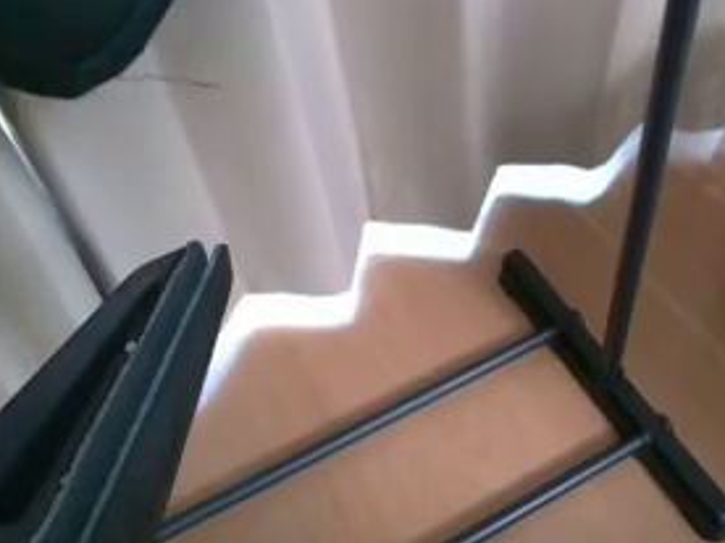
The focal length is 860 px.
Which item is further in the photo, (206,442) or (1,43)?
(206,442)

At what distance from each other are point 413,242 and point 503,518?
37.5cm

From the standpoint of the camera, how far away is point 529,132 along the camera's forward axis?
3.488 ft

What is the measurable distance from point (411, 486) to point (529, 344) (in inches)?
8.32

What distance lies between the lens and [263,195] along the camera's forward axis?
87.2 cm

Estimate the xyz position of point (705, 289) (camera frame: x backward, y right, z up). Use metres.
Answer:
(-1.008, 0.415, -0.021)

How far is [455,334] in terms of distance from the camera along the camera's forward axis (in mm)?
1008

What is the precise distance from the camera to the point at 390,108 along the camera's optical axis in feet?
3.008

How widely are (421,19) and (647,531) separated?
1.791ft

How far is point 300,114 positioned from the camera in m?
0.789

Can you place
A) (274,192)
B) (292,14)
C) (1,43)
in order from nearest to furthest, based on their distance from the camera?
(1,43) → (292,14) → (274,192)

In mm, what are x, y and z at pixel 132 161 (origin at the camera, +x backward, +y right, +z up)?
(-765, -193, 94)

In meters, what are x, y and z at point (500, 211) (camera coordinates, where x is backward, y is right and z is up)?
(-1.131, 0.182, 0.081)

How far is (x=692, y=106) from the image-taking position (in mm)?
1129

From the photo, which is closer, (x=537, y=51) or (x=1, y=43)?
(x=1, y=43)

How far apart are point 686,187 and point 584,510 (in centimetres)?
50.2

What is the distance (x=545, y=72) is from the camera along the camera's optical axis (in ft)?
3.260

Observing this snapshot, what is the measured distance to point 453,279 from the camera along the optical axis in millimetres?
1063

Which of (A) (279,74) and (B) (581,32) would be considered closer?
(A) (279,74)

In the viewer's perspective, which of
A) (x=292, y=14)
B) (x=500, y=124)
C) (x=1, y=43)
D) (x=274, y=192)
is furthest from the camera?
(x=500, y=124)

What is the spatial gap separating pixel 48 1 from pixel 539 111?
2.360 feet

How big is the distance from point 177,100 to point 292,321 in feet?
1.113

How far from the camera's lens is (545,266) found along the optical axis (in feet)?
3.478
